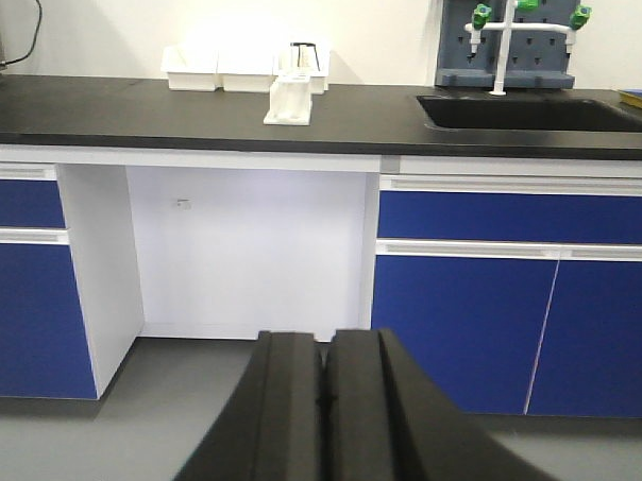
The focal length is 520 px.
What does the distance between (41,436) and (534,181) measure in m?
1.30

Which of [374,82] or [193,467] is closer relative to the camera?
[193,467]

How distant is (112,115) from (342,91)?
65.9cm

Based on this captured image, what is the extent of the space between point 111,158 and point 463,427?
42.88 inches

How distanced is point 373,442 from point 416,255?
1.06 meters

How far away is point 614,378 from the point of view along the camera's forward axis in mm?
1235

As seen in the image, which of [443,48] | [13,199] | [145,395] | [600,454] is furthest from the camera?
[443,48]

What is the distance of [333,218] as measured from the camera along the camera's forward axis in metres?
1.48

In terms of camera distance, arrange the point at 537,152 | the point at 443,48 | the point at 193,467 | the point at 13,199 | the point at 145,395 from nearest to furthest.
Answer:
the point at 193,467, the point at 537,152, the point at 13,199, the point at 145,395, the point at 443,48

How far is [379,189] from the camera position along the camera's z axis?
1.07 metres

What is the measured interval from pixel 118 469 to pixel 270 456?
1346mm

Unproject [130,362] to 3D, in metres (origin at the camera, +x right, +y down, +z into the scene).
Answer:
(-0.567, 0.363, 1.583)

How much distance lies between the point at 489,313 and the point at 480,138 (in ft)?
1.28

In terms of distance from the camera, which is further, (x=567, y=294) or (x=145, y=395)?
(x=145, y=395)

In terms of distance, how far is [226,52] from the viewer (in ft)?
5.01

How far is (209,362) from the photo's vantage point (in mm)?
1592

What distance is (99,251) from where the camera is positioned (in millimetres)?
1292

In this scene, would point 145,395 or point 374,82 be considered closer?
point 145,395

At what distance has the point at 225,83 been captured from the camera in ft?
4.90

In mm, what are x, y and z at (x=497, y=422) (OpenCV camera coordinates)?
(454, 467, 1372)

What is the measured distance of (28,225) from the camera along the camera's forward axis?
1.14m

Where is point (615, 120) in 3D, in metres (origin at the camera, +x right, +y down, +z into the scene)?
(0.746, -0.305, 1.336)

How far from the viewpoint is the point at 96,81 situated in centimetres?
161.4
